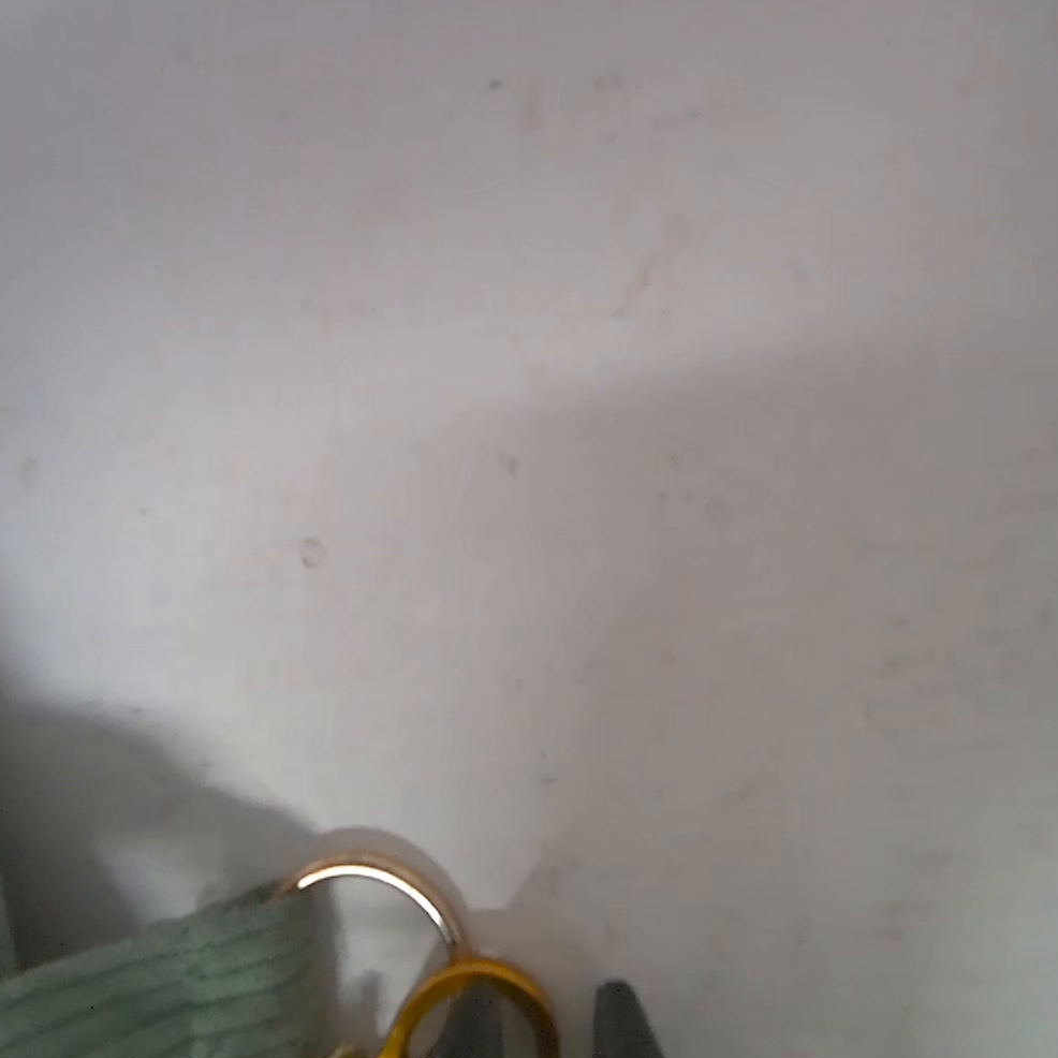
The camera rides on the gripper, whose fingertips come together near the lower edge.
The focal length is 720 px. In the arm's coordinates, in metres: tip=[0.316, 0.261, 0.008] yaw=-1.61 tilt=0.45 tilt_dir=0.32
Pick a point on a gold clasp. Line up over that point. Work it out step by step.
Gold clasp: pixel (543, 1023)
Where the gripper would land: (547, 1022)
Error right in the picture ≈ 0.000 m
Error up in the picture ≈ 0.002 m
Picture right, in the arm's axes = (cos(yaw), sin(yaw)) = (cos(-1.61), sin(-1.61)) = (-0.039, -0.999)
Picture up, in the arm's axes = (-sin(yaw), cos(yaw)) = (0.999, -0.039)
Move = error right · picture right + error up · picture up = 0.000 · (-0.039, -0.999) + 0.002 · (0.999, -0.039) = (0.002, 0.000) m
Goal = tip + move = (0.316, 0.261) + (0.002, 0.000) = (0.318, 0.261) m
Length of the move = √(0.002² + 0.000²) = 0.002 m
Lined up to begin with (within 0.02 m)? 0.002 < 0.02, so yes
